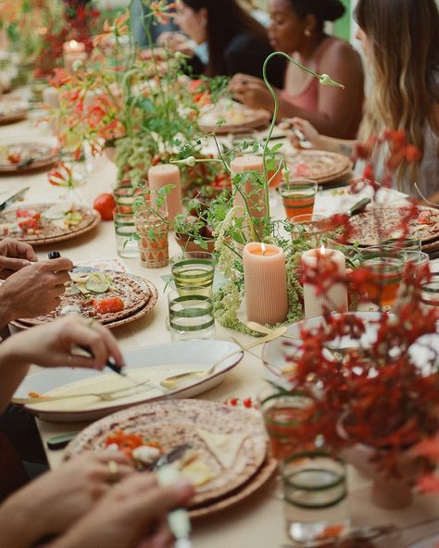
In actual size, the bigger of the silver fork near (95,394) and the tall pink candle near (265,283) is the silver fork.
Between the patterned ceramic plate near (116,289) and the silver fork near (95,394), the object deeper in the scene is the patterned ceramic plate.
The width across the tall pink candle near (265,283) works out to 0.07 m.
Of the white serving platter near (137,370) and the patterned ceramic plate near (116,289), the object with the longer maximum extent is the white serving platter.
